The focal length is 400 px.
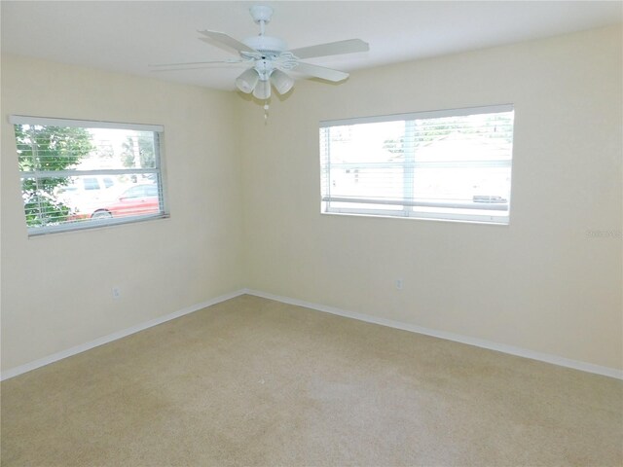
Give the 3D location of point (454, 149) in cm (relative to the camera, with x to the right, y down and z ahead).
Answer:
(121, -72, 342)

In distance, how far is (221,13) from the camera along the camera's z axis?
7.47 feet

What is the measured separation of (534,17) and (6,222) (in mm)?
3891

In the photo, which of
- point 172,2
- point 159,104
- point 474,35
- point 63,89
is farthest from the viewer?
point 159,104

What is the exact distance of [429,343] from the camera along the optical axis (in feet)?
11.6

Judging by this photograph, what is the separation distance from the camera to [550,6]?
229 centimetres

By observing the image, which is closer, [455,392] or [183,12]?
[183,12]

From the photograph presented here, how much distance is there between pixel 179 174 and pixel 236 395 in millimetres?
2388

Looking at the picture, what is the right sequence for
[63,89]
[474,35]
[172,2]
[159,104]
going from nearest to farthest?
1. [172,2]
2. [474,35]
3. [63,89]
4. [159,104]

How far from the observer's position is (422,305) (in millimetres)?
3725

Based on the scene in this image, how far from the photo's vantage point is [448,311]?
3596 mm

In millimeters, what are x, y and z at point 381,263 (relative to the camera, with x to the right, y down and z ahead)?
(679, 289, 3916)

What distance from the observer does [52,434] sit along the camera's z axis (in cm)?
242

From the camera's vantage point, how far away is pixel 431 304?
12.1 ft

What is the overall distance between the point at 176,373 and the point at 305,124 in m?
2.66

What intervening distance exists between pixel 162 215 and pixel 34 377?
1.77 metres

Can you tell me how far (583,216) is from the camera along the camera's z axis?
2889mm

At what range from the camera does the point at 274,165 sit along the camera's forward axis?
4516 millimetres

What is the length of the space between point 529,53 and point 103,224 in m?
3.77

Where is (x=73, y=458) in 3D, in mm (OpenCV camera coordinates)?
(-1314, 1244, 2217)

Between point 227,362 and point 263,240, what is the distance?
5.90ft

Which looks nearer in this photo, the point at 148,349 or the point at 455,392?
the point at 455,392
